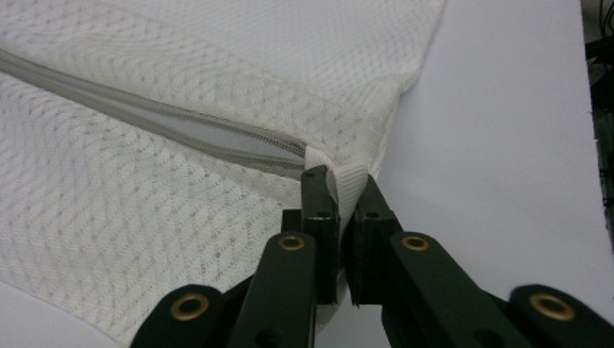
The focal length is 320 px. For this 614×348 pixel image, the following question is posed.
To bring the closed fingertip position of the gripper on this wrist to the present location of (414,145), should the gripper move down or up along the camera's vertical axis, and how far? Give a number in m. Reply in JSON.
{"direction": "up", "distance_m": 0.022}

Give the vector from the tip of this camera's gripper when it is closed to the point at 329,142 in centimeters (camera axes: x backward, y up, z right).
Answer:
(-5.4, 2.3, 0.3)

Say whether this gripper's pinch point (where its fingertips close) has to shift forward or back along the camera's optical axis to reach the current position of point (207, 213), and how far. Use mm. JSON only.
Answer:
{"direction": "forward", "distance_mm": 34}

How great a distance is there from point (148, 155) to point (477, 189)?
6.76 inches

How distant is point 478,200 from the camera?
159 mm

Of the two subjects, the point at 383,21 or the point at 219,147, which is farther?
the point at 383,21

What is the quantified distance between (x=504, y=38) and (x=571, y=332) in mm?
246

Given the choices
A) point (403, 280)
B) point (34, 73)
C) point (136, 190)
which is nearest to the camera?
point (403, 280)

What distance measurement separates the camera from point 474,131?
183 mm

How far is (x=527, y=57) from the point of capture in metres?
0.223

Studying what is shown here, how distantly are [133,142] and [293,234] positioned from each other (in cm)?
13.2

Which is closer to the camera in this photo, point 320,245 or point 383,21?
point 320,245

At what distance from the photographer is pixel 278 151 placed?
165 millimetres

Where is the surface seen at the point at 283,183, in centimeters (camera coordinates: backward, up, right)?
(-15.9, -0.5, -1.2)

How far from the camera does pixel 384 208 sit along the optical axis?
0.269ft

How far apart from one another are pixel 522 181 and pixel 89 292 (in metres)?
0.207

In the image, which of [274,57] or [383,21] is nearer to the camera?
[274,57]

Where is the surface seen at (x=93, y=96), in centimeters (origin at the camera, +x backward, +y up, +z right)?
(-18.2, 4.5, -12.4)

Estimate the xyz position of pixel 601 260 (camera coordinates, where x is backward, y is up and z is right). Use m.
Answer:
(-0.146, -0.041, 0.138)

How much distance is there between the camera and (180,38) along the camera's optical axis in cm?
20.2

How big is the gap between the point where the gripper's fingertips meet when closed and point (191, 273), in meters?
0.067

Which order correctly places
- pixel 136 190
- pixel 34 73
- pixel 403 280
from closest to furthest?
pixel 403 280 < pixel 136 190 < pixel 34 73

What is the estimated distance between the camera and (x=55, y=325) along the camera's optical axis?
0.124 meters

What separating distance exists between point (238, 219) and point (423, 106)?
12.7 cm

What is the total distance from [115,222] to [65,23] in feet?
0.487

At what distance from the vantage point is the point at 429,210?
153 millimetres

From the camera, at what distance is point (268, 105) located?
17.2 cm
